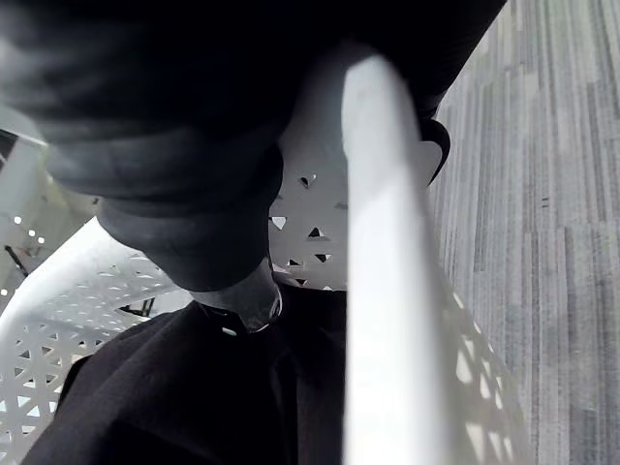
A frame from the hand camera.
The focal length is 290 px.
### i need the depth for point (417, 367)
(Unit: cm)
Somewhere near 3.4 centimetres.

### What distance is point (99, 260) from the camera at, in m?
Around 0.128 metres.

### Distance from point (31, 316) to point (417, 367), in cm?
I get 21.8 centimetres.

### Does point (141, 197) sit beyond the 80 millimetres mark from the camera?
No.

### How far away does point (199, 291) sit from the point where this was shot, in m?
Depth: 0.072 metres.

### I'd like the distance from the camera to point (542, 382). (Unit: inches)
It's roughly 19.4 inches from the lens.

